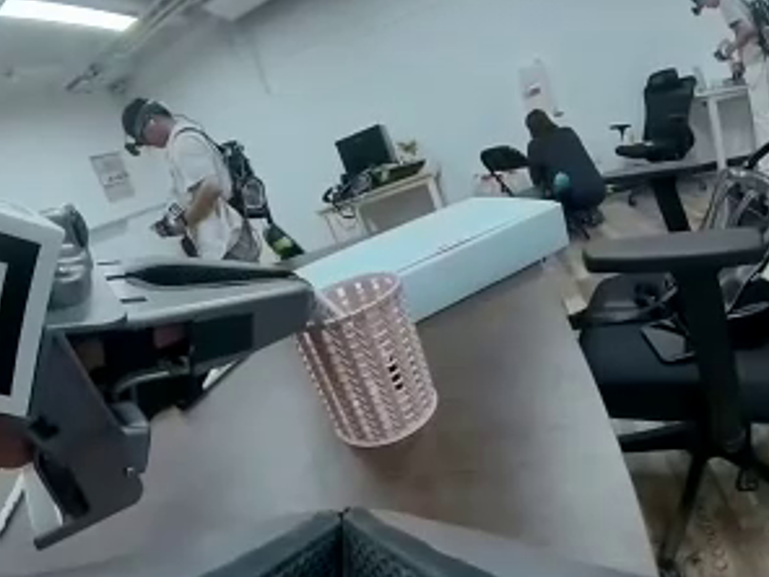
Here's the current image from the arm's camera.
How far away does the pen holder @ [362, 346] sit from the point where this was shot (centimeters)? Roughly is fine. The camera is 24 centimeters from the pen holder @ [362, 346].
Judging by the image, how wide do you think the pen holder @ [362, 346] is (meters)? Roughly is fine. It measures about 0.07 meters.
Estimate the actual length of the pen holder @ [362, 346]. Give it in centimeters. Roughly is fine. I'd guess 13 centimeters.
